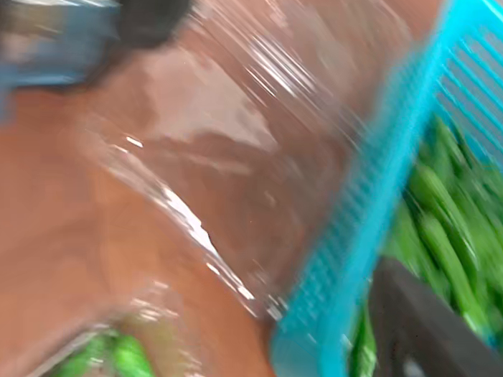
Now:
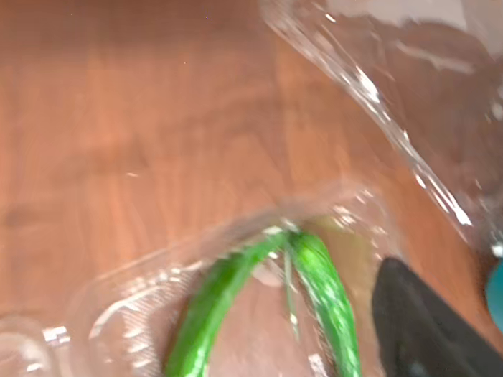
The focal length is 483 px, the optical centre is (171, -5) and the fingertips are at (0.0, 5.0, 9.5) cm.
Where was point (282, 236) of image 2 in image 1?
[100, 341]
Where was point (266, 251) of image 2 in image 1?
[87, 360]
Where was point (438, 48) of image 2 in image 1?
[219, 155]
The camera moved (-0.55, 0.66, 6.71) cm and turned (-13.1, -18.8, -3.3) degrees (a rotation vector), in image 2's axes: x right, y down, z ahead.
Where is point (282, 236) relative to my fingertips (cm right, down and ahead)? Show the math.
Same point in image 1: (100, 341)
Lens distortion: small, but non-square pixels can throw off triangulation
Depth: about 22.6 cm
Right of the camera: about 5.2 cm
Down from the camera: about 10.6 cm
From the fingertips = (right, down, depth) - fingertips = (5.2, 10.6, 22.6) - (0.0, 5.0, 9.5) = (5.2, 5.6, 13.1) cm
Between the fingers? no
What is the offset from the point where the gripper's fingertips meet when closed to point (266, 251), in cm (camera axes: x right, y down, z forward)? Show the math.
Same point in image 1: (87, 360)
Lens distortion: small, but non-square pixels can throw off triangulation
Depth: about 22.3 cm
Right of the camera: about 4.4 cm
Down from the camera: about 11.1 cm
From the fingertips = (right, down, depth) - fingertips = (4.4, 11.1, 22.3) - (0.0, 5.0, 9.5) = (4.4, 6.1, 12.8) cm
Between the fingers? no
